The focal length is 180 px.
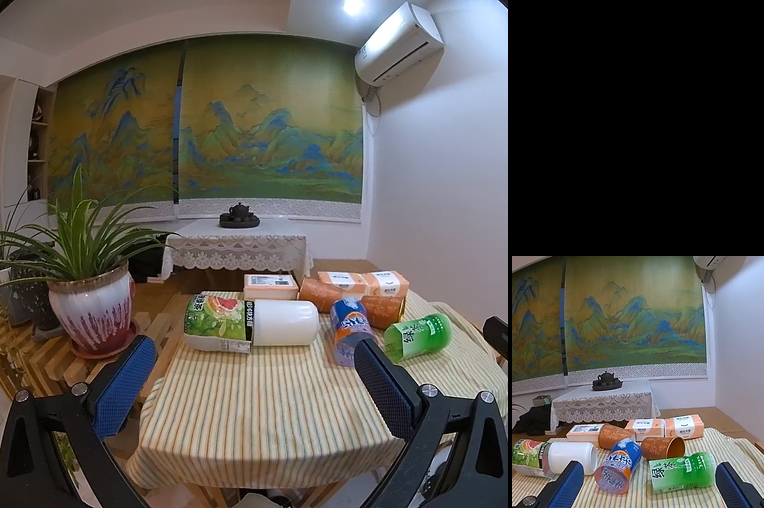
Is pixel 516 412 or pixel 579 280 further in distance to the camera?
pixel 516 412

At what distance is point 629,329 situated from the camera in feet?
5.98

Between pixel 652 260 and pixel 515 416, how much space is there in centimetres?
242.8

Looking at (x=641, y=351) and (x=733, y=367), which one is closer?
(x=733, y=367)

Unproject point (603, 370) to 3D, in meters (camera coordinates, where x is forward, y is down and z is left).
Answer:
(1.877, -0.127, 0.354)

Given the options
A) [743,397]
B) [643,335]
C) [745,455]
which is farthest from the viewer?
[643,335]

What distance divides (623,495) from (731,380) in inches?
58.21

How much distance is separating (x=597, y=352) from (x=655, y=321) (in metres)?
0.67

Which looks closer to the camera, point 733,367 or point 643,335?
point 733,367

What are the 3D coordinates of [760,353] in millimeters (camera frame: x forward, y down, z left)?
(996, -217, -783)

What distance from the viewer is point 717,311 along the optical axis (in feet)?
5.39

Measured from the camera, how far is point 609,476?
29.0 cm

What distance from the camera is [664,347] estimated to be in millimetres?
1841

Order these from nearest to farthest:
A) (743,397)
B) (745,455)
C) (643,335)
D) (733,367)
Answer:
1. (745,455)
2. (743,397)
3. (733,367)
4. (643,335)

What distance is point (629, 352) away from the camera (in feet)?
6.09

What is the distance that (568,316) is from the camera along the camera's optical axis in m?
1.80

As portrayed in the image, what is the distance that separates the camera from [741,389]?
4.190ft

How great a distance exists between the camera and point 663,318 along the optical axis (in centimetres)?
180.2

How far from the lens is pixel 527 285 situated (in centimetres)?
174.1

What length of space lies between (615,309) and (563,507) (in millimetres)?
1917

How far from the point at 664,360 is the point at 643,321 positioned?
46.1cm

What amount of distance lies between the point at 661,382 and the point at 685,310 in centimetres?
80.8

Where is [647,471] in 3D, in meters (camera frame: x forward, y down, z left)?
(0.366, 0.193, -0.019)
